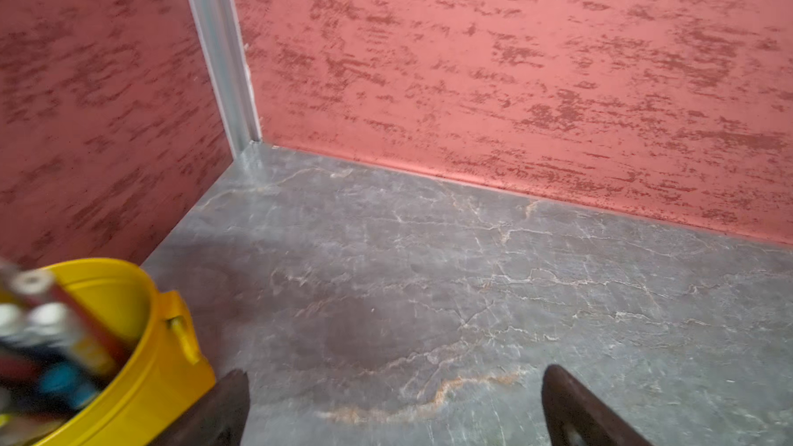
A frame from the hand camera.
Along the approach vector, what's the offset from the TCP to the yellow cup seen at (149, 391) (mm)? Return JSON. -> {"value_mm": 33}
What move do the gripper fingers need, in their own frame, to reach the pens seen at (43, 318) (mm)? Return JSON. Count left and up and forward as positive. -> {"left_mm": 100, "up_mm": 25, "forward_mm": 0}
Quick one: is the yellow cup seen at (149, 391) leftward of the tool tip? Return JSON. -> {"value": true}
